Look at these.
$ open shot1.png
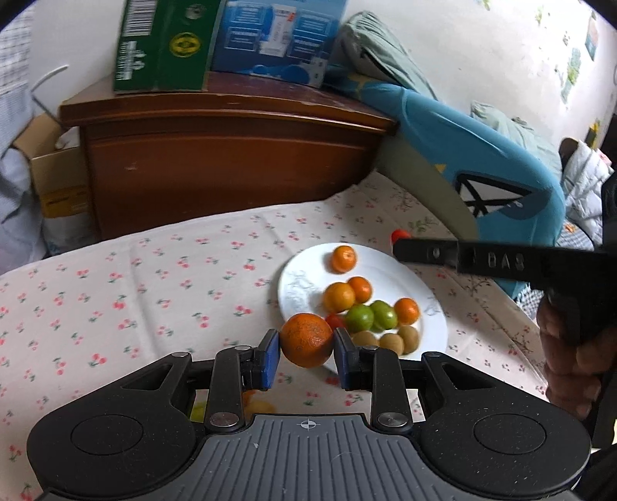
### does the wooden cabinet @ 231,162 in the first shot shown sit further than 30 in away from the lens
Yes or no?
No.

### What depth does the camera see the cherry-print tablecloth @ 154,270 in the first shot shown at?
About 11 in.

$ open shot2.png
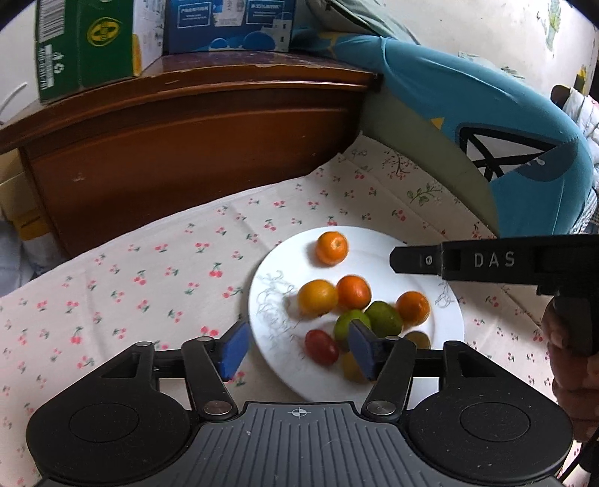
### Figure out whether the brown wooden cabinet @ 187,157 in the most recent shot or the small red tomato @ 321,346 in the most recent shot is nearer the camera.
The small red tomato.

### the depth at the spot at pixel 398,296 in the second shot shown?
About 11 in.

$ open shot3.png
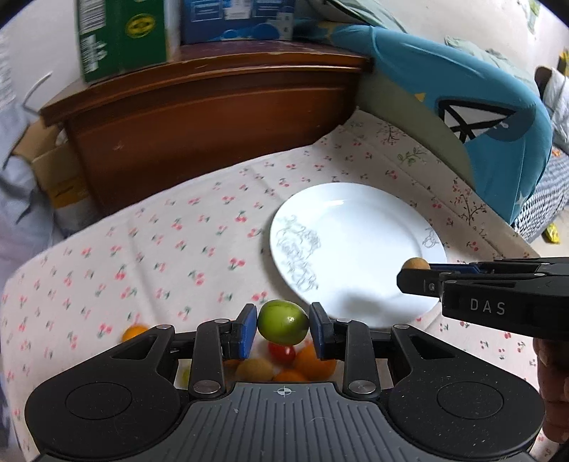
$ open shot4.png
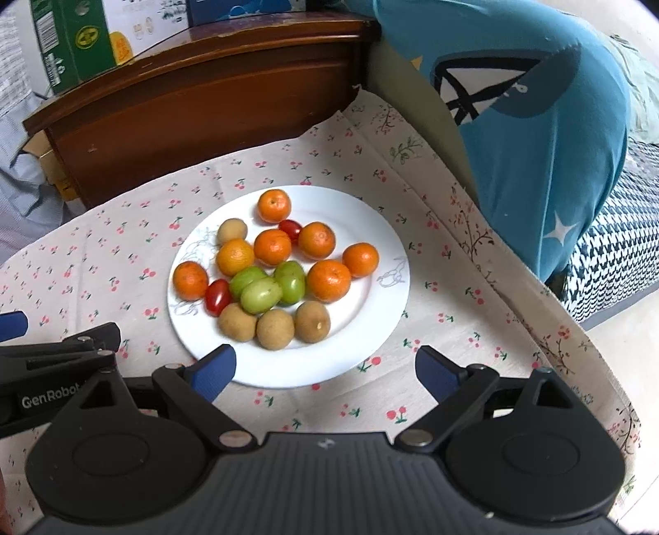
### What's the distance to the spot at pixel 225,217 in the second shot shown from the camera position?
About 12 in.

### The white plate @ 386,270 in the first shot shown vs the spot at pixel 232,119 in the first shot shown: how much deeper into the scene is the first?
About 2 in.

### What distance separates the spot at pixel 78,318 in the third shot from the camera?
About 8 in.

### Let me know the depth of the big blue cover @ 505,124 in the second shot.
About 8 in.

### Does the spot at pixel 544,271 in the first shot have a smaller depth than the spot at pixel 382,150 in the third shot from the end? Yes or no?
Yes.

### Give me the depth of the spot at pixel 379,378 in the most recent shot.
About 8 in.

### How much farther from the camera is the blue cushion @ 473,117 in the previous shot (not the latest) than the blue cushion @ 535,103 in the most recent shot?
4 in.

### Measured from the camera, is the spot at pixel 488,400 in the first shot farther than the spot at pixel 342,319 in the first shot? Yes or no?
No.

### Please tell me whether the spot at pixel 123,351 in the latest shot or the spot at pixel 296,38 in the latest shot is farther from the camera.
The spot at pixel 296,38 in the latest shot.

